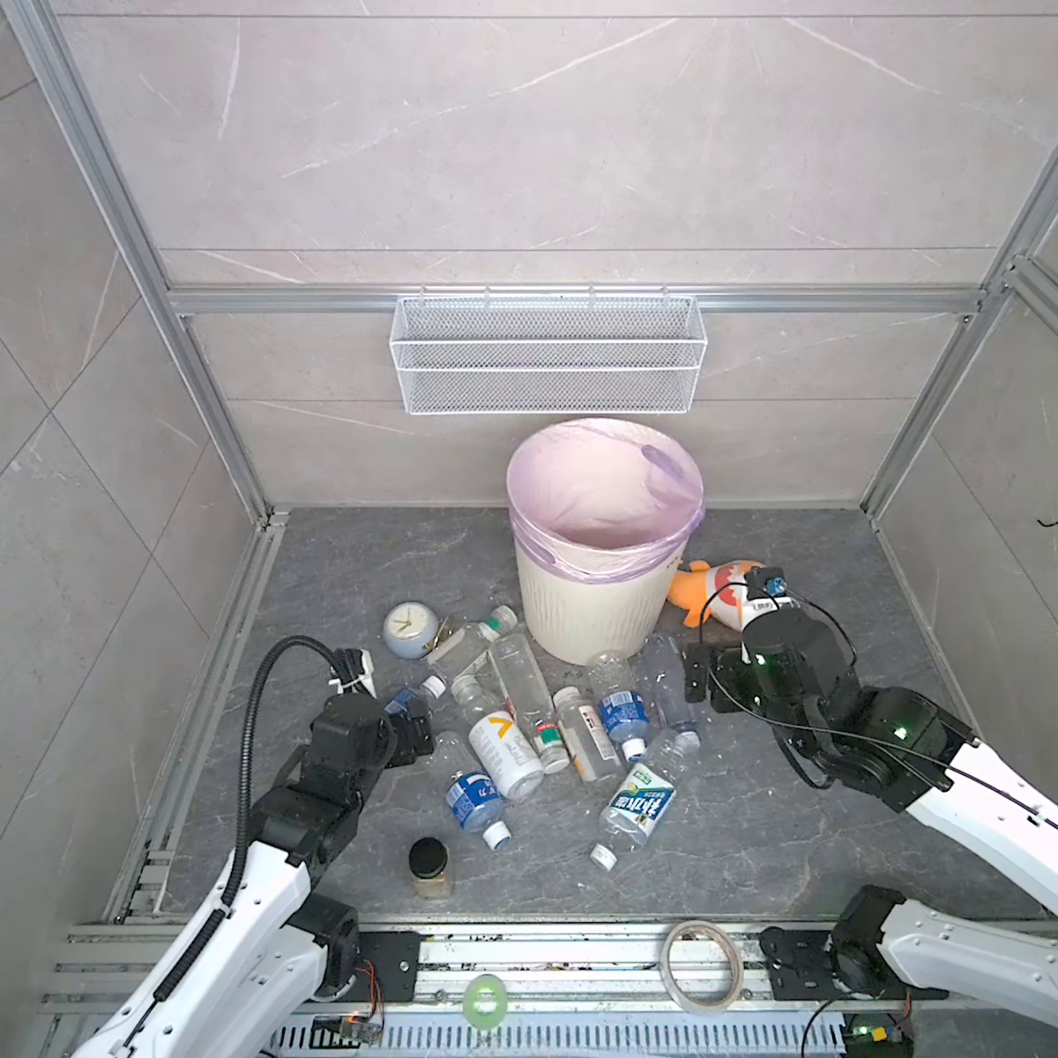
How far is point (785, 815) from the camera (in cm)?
87.2
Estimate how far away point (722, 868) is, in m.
0.827
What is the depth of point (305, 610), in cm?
108.4
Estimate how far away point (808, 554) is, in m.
1.164
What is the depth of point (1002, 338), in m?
0.940
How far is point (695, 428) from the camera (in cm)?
112.8
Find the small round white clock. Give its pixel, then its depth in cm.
(409, 625), 101.0 cm
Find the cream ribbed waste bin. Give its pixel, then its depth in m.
(570, 619), 0.909 m
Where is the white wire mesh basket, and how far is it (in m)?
(650, 367), 0.893 m
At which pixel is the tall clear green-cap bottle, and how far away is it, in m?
(513, 659), 1.010 m
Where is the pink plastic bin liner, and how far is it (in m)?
(592, 502), 1.015 m
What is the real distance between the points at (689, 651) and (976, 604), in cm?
62.9
